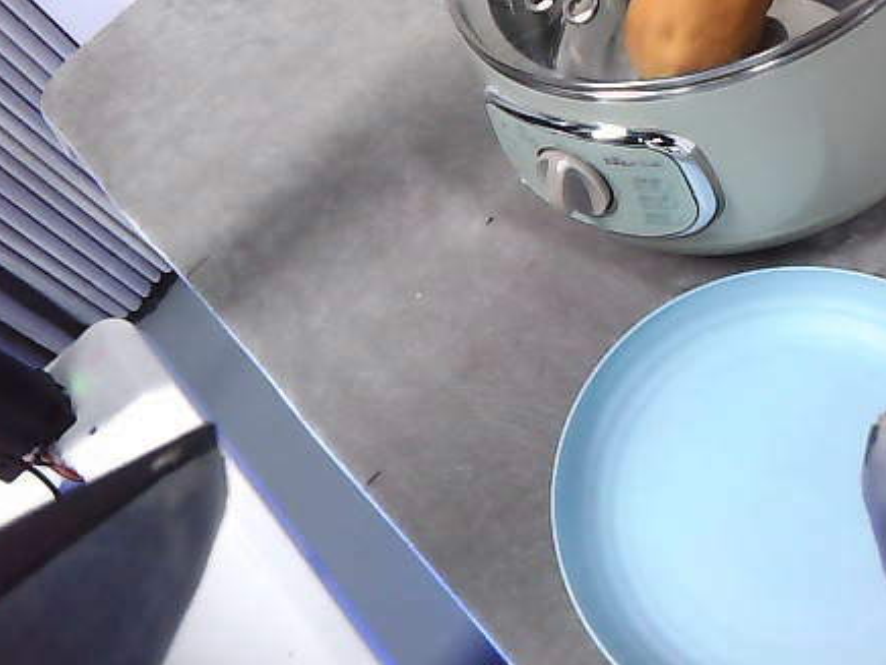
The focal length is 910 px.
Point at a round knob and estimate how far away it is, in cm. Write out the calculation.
Pixel: (576, 188)
Endpoints: (538, 168), (611, 205)
Span in the image = √((611 - 538)² + (205 - 168)²) = 82 px
True span ≈ 3.8 cm
Distance from the camera = focal length · true span / span in the image = 910 · 3.8 / 82 = 42.2 cm
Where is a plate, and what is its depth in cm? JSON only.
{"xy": [716, 543], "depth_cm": 38.9}
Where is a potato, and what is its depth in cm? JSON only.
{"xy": [698, 11], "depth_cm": 41.9}
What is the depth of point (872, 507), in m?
0.130
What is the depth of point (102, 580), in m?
0.098
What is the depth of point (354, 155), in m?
0.605
